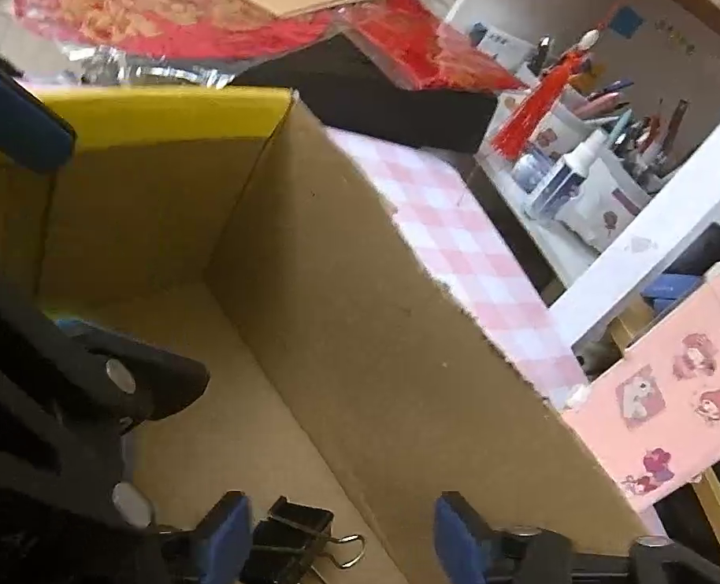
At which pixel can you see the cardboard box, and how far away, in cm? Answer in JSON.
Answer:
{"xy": [361, 314], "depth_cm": 22.8}

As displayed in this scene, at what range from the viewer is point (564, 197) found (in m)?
0.56

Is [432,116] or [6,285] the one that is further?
[432,116]

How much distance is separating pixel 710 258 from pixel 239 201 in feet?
1.24

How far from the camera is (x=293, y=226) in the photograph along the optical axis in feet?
0.80

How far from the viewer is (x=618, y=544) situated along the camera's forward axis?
6.47 inches

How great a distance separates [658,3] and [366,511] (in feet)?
2.56

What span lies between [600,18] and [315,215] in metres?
0.71

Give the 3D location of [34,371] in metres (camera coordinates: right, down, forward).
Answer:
(-0.045, 0.010, 0.072)

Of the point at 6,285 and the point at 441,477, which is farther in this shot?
the point at 441,477

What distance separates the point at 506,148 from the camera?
1.610ft

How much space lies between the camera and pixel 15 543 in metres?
0.06

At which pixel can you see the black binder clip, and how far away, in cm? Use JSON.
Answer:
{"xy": [294, 554], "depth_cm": 20.6}

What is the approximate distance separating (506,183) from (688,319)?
1.165 ft

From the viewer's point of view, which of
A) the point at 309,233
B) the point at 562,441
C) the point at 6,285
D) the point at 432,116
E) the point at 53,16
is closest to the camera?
the point at 6,285

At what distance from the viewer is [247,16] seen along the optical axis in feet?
1.66

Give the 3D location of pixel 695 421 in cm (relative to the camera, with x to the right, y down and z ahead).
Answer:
(17.2, 6.1, 26.0)

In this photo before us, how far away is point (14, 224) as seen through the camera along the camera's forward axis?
7.44 inches

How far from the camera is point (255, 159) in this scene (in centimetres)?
25.0
